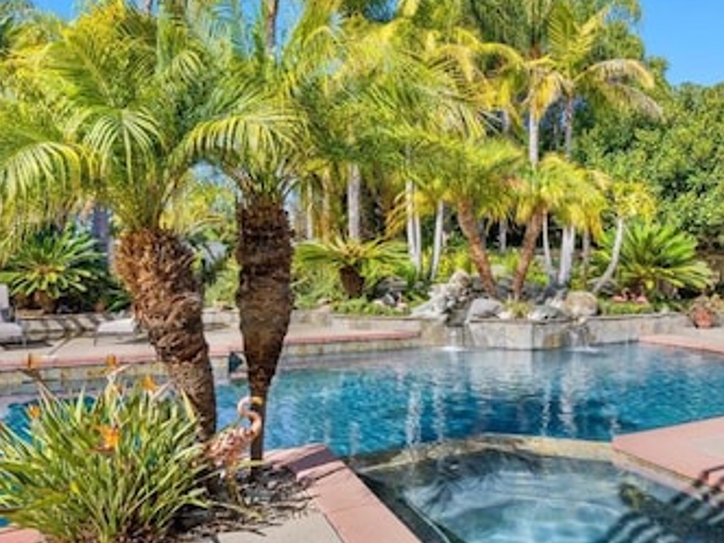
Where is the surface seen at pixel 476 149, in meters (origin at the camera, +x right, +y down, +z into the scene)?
(2.47, -2.57, 12.45)

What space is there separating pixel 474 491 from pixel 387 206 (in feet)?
56.3

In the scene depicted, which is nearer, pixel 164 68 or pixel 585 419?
pixel 164 68

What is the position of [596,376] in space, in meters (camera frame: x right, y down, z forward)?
(3.93, 1.74, 9.58)

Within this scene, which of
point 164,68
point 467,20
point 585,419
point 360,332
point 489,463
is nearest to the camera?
point 164,68

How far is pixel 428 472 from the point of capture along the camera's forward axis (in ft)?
17.7

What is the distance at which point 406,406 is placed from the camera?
796cm

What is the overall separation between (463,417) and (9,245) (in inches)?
199

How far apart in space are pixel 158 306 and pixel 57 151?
110 cm

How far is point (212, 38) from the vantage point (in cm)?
438

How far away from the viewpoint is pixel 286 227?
4501 millimetres

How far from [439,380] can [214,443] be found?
5.95 meters

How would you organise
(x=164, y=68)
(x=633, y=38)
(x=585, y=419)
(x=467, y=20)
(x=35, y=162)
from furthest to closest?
(x=633, y=38)
(x=467, y=20)
(x=585, y=419)
(x=164, y=68)
(x=35, y=162)

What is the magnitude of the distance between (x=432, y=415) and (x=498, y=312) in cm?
648

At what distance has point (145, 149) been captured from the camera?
362 cm

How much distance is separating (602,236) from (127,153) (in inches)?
608

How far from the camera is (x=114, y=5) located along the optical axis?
4613 millimetres

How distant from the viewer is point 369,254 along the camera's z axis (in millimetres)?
16394

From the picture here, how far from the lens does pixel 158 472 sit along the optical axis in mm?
3600

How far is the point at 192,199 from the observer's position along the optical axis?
4.77 meters

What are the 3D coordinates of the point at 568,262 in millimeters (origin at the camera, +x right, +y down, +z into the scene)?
(5746, -243, 16016)

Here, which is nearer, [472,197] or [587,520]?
[587,520]

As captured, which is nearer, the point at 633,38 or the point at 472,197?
the point at 472,197
